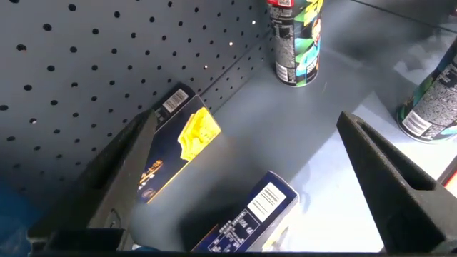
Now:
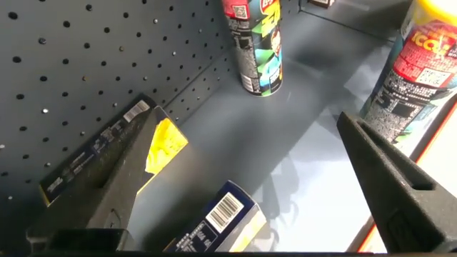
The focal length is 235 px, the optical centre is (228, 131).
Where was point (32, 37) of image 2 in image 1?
[87, 28]
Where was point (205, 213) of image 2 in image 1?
[246, 201]
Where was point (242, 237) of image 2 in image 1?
[280, 226]
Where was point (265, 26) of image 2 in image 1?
[308, 13]
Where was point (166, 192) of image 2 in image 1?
[200, 179]
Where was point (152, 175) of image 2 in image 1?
[186, 162]
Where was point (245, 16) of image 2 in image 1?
[289, 4]
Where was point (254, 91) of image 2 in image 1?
[289, 80]
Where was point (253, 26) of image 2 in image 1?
[296, 14]
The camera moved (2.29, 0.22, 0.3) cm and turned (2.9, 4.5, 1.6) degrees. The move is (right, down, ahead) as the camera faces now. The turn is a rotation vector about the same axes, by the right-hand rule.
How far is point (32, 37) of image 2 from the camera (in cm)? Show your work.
Match in image 1: (87, 28)
Lens distortion: small
With the camera's turn undone = (87, 28) rotated by (-2.9, -4.5, -1.6) degrees = (61, 41)
Disparity in x = 61 - 32 = 29 px
Pixels from centre = 61 - 228 = -167 px
Depth = (focal length × move right - pixels from centre × move ahead) / disparity = (235 × 2.29 - (-167) × 0.3) / 29 = (538.15 - (-50.1)) / 29 = 588.25 / 29 = 20.3 cm
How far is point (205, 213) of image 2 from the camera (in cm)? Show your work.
Match in image 1: (246, 201)
Lens distortion: small
With the camera's turn undone = (246, 201) rotated by (-2.9, -4.5, -1.6) degrees = (230, 214)
Disparity in x = 230 - 205 = 25 px
Pixels from centre = 230 - 228 = 2 px
Depth = (focal length × move right - pixels from centre × move ahead) / disparity = (235 × 2.29 - 2 × 0.3) / 25 = (538.15 - 0.6) / 25 = 537.55 / 25 = 21.5 cm
